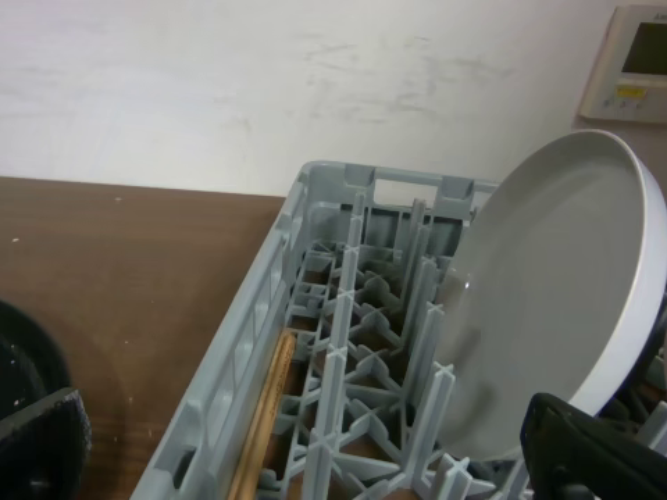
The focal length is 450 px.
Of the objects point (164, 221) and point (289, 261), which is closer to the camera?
point (289, 261)

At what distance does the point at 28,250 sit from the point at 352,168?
1.130ft

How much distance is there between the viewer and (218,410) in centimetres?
21.1

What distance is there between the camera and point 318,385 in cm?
31.0

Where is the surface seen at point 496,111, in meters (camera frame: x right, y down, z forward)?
(0.205, -0.175, 0.585)

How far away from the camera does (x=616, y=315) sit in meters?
0.175

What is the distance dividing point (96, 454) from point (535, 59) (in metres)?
0.600

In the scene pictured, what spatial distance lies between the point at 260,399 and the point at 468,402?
0.130 m

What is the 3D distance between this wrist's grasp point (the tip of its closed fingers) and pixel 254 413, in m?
0.192

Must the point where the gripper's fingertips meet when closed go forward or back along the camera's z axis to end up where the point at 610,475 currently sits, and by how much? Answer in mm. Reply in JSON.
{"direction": "back", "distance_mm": 22}

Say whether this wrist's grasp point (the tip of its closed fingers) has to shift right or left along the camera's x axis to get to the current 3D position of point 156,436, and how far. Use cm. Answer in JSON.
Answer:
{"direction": "left", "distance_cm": 10.4}

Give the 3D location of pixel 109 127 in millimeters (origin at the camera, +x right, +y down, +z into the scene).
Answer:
(-295, -161, 568)

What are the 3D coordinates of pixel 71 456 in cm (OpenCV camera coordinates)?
(-5.2, 4.1, 8.5)

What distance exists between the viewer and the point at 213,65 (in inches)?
21.27

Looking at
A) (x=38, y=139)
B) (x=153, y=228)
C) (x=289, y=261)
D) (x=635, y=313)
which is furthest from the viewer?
(x=38, y=139)

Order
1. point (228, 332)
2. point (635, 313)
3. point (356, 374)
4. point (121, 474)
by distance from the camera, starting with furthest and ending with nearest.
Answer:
1. point (356, 374)
2. point (121, 474)
3. point (228, 332)
4. point (635, 313)

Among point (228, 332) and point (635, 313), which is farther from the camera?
point (228, 332)

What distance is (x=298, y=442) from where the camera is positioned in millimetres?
271

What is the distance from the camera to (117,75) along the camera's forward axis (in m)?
0.539

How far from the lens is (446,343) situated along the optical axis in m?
0.333

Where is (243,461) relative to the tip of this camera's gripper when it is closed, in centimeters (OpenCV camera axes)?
(-4.1, 8.0, 14.5)

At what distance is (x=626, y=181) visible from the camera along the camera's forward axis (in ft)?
0.727

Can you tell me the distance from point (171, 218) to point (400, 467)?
398 millimetres

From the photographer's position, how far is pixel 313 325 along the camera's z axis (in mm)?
374

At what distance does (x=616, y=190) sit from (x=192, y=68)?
0.480 meters

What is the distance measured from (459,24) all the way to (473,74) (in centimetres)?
6.1
